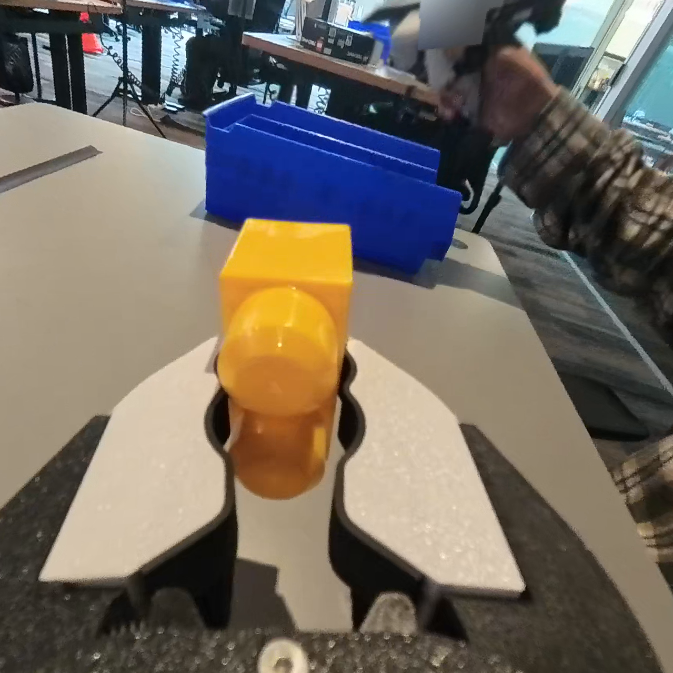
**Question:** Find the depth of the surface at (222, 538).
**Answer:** I'd say 0.066 metres.

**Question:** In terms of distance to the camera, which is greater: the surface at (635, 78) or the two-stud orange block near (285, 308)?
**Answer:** The surface at (635, 78) is deeper.

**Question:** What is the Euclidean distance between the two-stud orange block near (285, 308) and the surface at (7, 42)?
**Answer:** The distance is about 3.650 metres.

